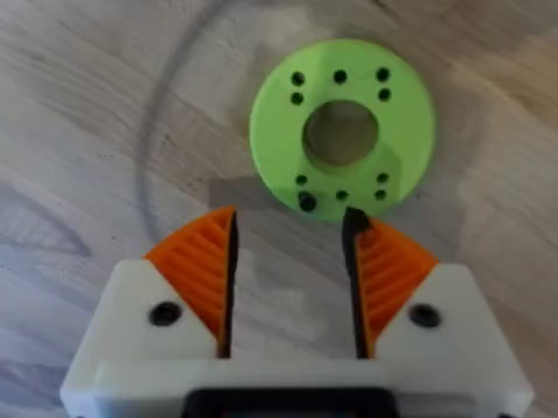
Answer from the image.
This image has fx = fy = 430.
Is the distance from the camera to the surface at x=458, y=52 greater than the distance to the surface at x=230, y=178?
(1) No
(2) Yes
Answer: 1
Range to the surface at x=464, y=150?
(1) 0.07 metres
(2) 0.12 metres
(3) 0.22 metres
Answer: 3
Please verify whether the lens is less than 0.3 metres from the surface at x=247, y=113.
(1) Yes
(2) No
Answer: 1
